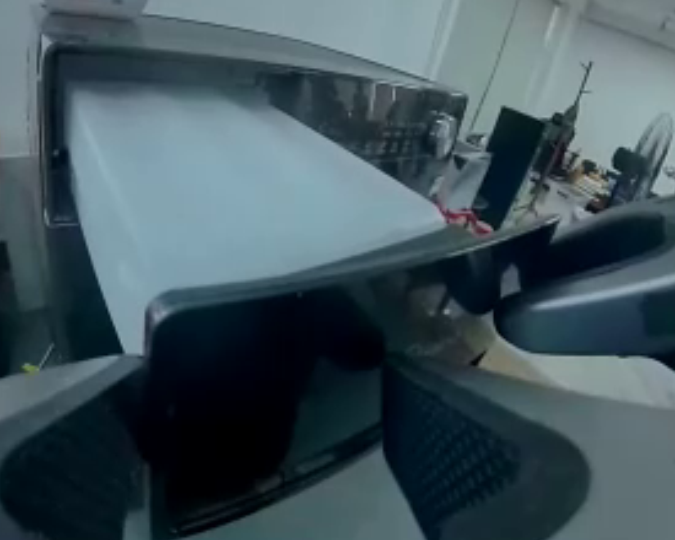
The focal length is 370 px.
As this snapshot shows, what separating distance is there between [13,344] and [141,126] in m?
0.991

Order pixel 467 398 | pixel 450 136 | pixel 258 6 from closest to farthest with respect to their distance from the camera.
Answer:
1. pixel 467 398
2. pixel 450 136
3. pixel 258 6

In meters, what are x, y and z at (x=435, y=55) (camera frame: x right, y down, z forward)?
(0.634, -1.241, 1.967)

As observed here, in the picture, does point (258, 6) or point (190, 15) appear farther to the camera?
point (258, 6)

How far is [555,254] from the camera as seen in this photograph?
199 millimetres

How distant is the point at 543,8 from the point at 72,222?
5314mm

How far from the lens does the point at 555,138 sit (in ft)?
11.163

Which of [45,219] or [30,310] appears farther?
[30,310]

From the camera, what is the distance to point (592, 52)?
4.303 m

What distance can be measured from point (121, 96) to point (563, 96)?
6.032 meters

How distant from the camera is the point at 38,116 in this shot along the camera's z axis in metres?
0.186

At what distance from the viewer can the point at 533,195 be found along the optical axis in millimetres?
4003

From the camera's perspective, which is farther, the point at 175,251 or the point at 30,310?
the point at 30,310

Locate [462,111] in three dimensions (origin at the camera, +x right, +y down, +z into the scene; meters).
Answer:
(0.204, -0.238, 0.541)

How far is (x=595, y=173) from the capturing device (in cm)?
469.1

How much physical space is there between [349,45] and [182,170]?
1617 millimetres

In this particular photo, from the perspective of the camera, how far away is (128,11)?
33.4 centimetres

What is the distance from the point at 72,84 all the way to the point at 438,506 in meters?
0.271

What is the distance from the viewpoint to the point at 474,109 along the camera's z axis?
11.099 ft

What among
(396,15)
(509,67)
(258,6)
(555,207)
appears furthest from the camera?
(555,207)

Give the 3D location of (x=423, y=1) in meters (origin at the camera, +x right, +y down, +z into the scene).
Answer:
(0.522, -1.390, 1.647)

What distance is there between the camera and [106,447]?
0.221 ft

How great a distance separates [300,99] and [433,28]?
6.787 ft
